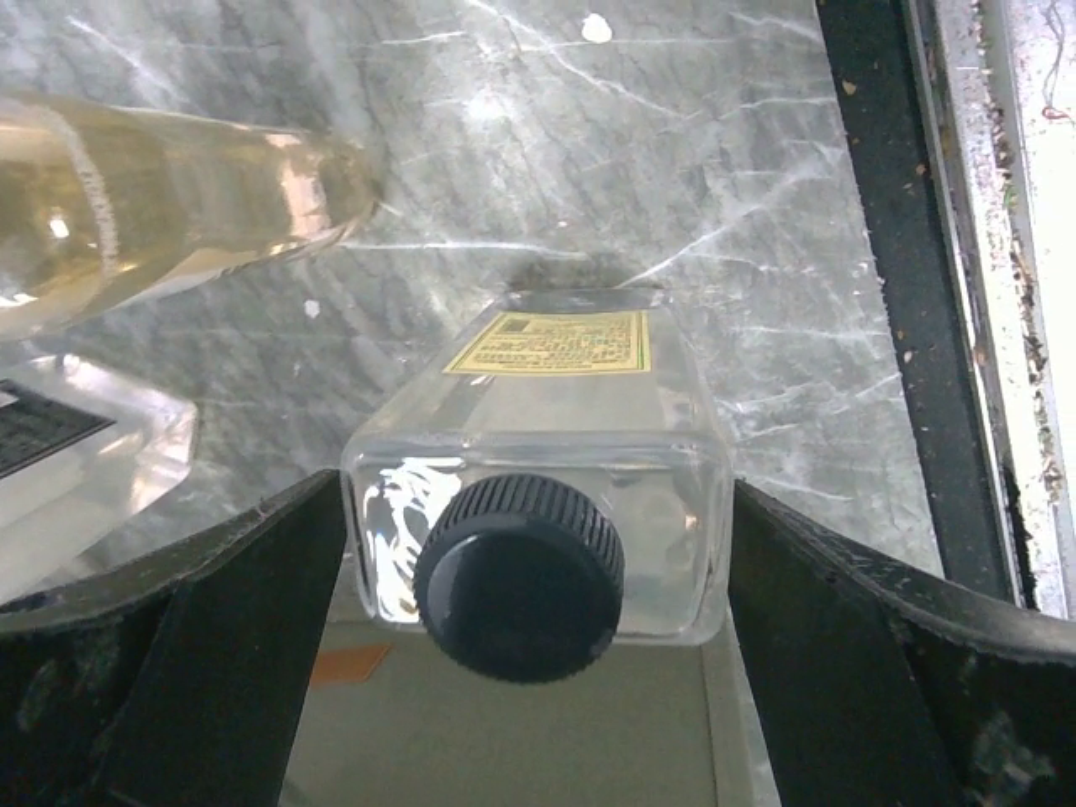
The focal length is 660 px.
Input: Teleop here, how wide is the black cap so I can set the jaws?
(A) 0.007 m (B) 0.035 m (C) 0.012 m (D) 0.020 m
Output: (B)
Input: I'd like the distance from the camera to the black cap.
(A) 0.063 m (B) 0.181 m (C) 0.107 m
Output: (C)
